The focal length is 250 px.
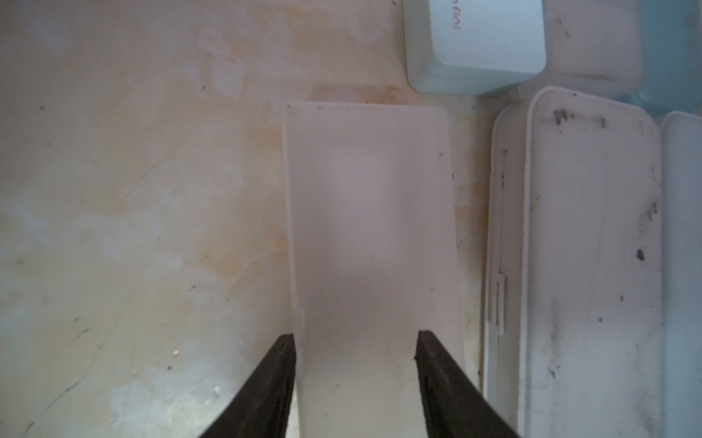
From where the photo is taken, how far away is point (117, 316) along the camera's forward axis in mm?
95

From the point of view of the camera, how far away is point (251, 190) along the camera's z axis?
0.108m

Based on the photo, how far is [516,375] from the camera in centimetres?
11.0

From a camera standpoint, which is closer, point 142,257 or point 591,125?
point 142,257

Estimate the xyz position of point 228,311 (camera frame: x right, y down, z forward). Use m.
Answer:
(-0.053, 0.038, 0.104)

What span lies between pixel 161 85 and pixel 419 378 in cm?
14.2

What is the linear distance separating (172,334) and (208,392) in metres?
0.027

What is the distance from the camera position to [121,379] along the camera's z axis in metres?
0.094

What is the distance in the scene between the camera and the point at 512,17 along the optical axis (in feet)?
0.379

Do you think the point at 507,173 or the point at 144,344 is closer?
the point at 144,344

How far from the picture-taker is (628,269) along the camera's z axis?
12.1 centimetres

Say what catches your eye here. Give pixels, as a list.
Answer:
- greyish pencil case (368, 227)

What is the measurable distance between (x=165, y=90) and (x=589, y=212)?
0.195 metres

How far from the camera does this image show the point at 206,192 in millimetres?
103

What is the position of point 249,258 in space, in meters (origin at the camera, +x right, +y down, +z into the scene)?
(-0.045, 0.017, 0.107)

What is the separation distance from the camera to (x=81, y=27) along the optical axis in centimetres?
9.5

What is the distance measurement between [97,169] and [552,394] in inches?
8.22

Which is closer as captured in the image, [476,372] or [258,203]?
[258,203]
